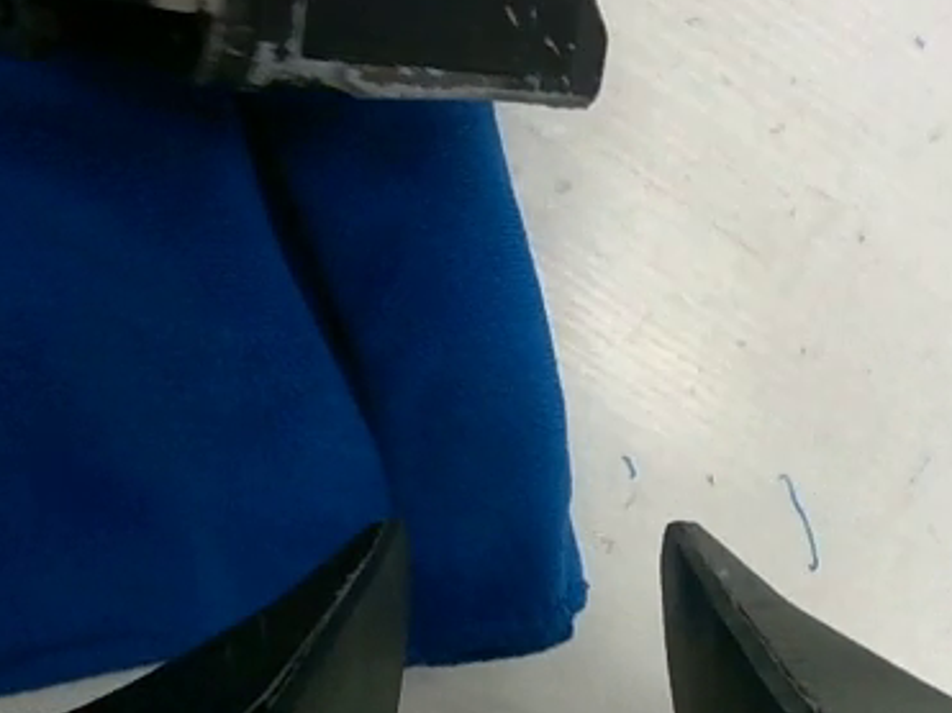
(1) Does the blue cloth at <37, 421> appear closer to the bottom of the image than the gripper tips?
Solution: nope
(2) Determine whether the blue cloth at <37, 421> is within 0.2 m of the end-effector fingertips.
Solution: yep
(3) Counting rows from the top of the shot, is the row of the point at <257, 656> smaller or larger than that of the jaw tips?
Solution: larger
